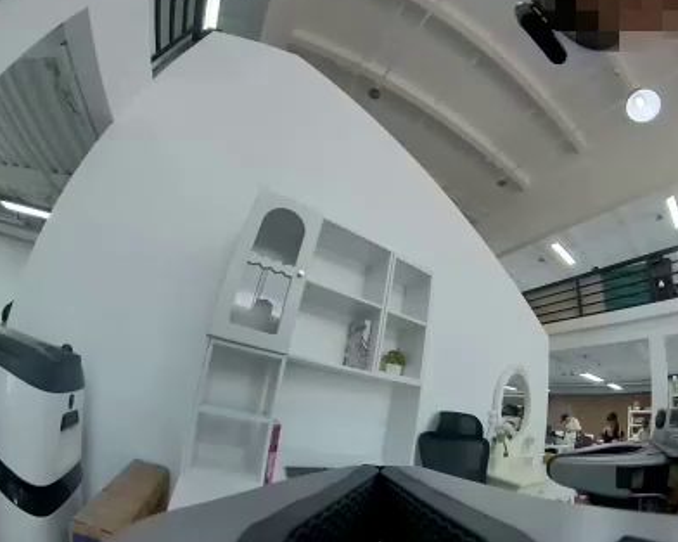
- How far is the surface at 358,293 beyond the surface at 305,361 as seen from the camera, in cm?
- about 49 centimeters
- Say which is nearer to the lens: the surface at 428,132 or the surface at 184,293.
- the surface at 184,293
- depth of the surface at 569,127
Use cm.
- about 438 centimeters
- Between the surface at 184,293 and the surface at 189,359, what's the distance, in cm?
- about 32 centimeters
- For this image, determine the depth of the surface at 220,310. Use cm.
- about 94 centimeters
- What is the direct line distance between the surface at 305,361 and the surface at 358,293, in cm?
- about 61 centimeters
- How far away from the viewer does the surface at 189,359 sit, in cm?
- about 112 centimeters
